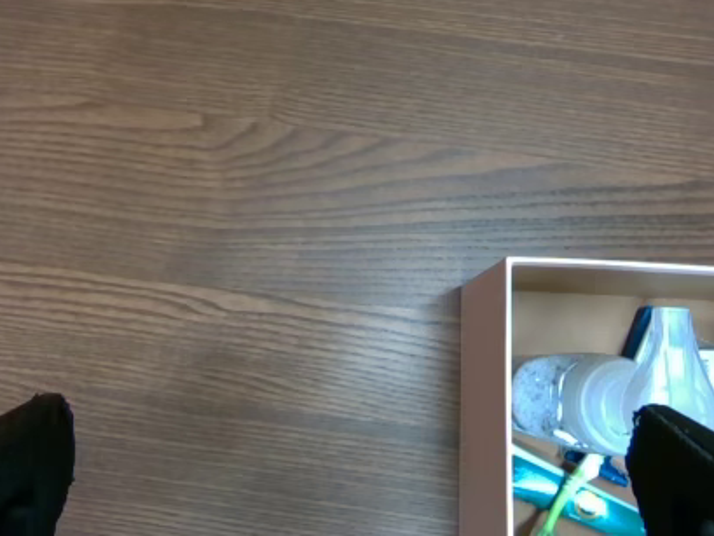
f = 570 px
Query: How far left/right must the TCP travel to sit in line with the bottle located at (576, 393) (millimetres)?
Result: right by 100 mm
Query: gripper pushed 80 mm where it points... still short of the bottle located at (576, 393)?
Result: yes
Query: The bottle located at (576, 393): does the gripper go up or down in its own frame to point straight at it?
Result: down
